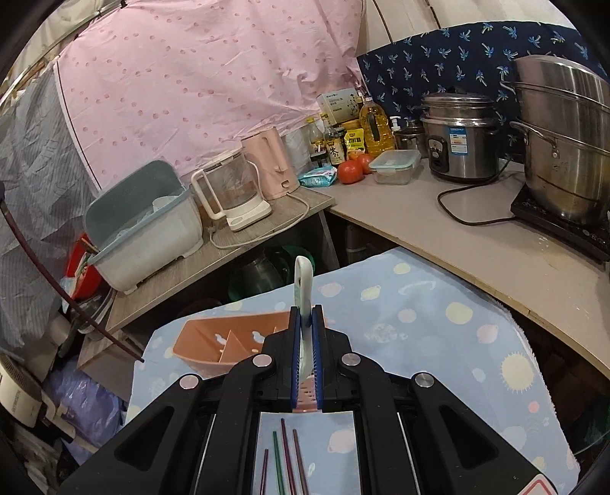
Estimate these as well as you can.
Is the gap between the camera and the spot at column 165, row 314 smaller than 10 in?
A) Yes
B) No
B)
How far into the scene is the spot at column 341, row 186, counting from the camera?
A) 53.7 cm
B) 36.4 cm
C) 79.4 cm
C)
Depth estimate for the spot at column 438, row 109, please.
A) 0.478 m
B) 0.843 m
A)
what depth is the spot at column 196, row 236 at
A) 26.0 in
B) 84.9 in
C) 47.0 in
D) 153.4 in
A)
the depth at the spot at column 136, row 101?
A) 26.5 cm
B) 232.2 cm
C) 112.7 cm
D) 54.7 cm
D)
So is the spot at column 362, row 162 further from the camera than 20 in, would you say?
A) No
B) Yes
B)
